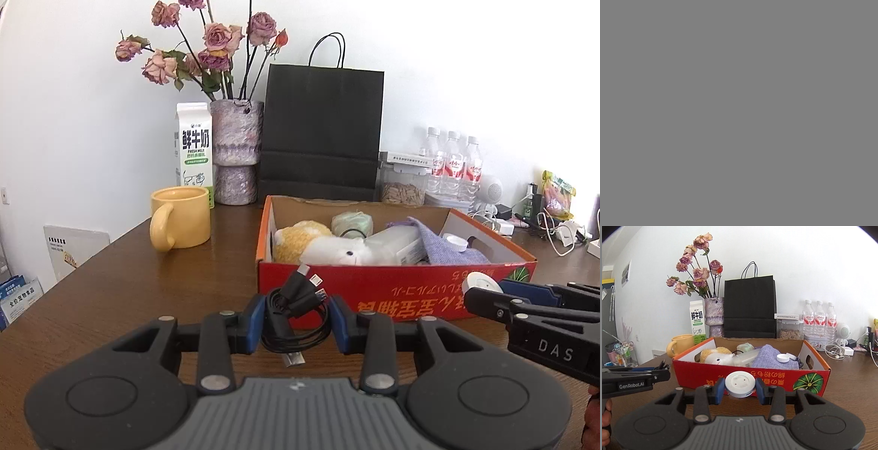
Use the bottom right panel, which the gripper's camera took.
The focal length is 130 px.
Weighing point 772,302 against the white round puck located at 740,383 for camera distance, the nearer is the white round puck located at 740,383.
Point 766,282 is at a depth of 19.7 in.
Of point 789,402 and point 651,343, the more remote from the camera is point 651,343.
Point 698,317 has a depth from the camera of 24.4 in.
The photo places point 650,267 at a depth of 33.7 in.
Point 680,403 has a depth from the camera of 2.8 in.
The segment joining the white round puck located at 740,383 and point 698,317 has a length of 22.2 in.
